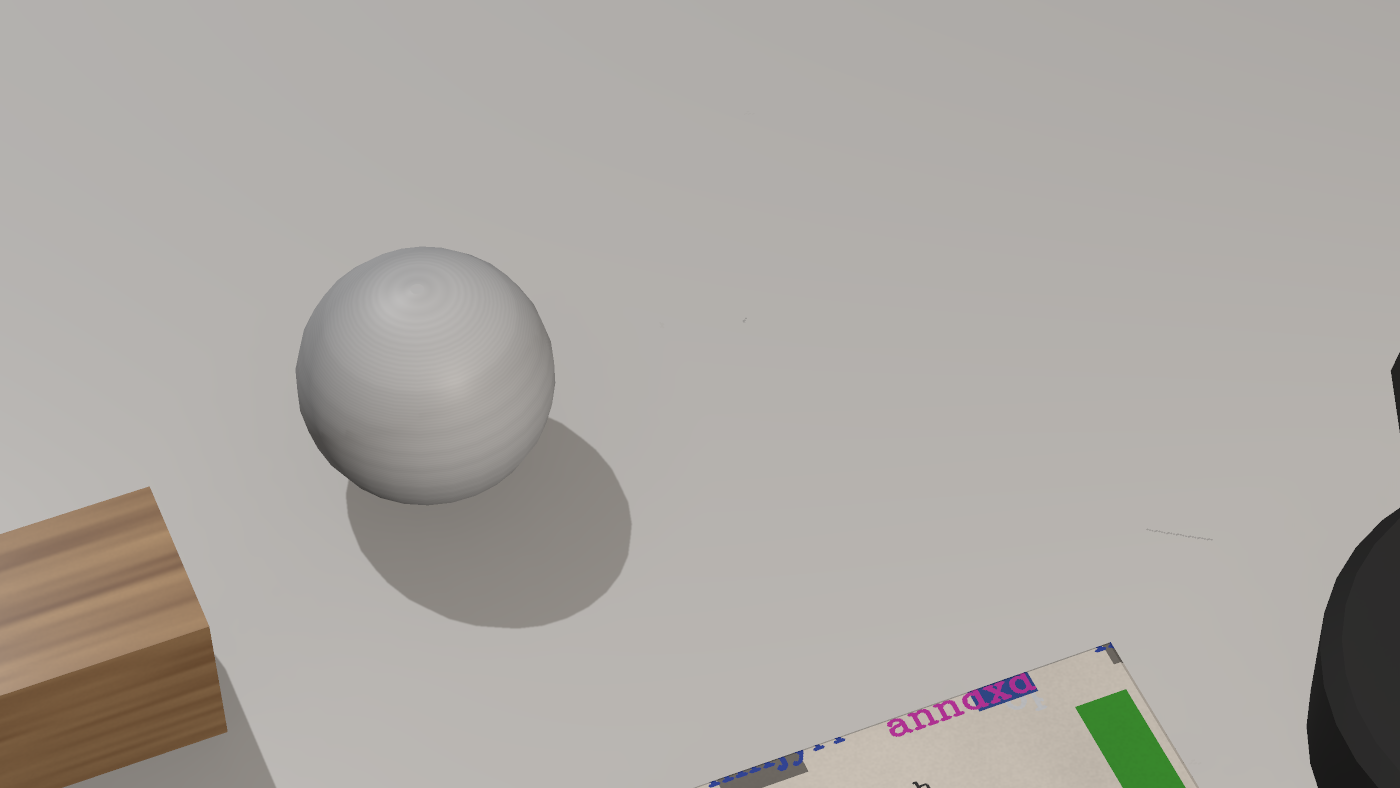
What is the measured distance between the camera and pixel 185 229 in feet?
3.090

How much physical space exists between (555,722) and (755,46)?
0.209 meters

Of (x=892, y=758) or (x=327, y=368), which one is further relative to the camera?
(x=327, y=368)

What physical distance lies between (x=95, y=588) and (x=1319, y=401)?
28.0 cm

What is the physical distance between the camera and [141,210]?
946 millimetres

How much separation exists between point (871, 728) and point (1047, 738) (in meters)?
0.035

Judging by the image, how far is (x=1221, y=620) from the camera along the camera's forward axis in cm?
86.3

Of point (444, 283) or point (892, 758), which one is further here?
point (444, 283)

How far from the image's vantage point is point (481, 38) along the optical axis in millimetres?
983

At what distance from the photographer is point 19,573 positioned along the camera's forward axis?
82.8 cm

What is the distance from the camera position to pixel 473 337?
2.785 ft

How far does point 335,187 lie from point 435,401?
120mm

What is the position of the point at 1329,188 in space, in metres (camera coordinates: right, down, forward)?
(0.150, -0.049, 0.946)

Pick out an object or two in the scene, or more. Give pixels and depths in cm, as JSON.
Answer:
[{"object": "ball", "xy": [425, 376], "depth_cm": 84.5}]

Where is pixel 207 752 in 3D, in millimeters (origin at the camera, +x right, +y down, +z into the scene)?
(-104, 76, 843)

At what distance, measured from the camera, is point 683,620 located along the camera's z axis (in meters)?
0.864

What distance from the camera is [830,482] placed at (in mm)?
889

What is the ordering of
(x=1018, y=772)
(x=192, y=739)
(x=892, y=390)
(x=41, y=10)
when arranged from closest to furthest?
(x=1018, y=772) < (x=192, y=739) < (x=892, y=390) < (x=41, y=10)
